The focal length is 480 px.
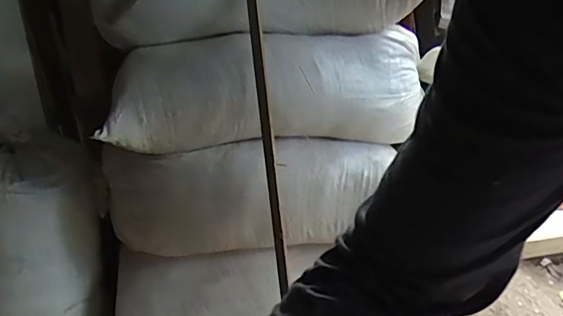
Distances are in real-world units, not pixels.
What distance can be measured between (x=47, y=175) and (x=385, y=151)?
0.907 m

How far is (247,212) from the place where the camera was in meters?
1.168

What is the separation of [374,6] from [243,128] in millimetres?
428

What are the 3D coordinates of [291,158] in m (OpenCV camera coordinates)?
(0.024, 0.002, 1.166)

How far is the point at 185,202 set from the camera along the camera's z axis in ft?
3.629

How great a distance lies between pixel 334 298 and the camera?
31.8 centimetres

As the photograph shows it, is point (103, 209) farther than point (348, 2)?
Yes

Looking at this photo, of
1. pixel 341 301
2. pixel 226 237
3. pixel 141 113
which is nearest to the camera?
pixel 341 301

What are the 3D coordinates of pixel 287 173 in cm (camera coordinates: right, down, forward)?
(1.4, 3.7, 113.9)

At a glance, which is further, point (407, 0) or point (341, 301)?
point (407, 0)

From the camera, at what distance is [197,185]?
1.117m

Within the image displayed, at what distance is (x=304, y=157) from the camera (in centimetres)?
118.0

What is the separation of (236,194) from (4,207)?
61.7 cm

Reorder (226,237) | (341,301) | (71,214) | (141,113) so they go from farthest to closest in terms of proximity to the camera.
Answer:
1. (71,214)
2. (226,237)
3. (141,113)
4. (341,301)

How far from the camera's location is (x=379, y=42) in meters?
1.226

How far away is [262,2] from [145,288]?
0.791 meters

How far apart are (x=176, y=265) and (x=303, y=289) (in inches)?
39.89

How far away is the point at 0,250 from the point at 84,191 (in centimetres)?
25.1

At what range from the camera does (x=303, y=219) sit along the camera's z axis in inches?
46.13

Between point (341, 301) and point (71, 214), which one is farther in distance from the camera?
point (71, 214)

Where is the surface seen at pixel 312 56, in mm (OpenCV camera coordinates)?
(75, -244, 1165)

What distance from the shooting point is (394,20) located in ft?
3.891

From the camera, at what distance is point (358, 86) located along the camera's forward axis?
1.183 m
